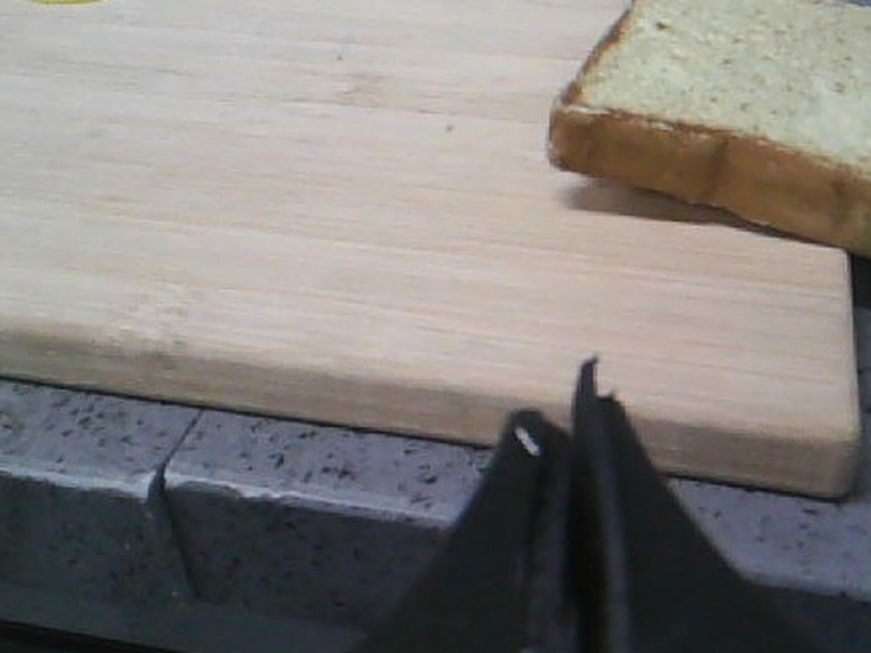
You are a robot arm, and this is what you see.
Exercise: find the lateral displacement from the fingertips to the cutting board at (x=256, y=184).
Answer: Should be 3.2 in to the left.
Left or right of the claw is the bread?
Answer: Right, that's it.
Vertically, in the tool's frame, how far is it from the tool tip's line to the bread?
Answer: That's 0.3 in up, gripper frame.
